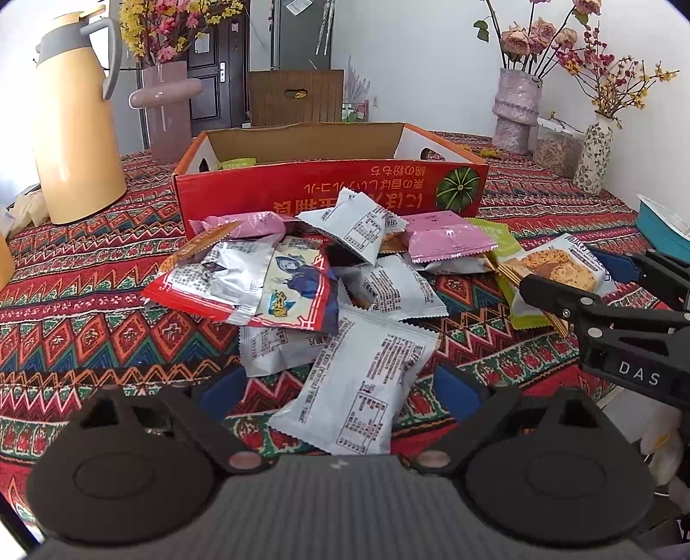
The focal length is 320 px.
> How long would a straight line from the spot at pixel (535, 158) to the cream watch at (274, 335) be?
not in frame
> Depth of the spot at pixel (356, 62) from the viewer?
200.6 cm
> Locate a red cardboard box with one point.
(328, 190)
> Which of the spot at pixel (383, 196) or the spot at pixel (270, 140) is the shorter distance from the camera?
the spot at pixel (383, 196)
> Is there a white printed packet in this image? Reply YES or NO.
YES
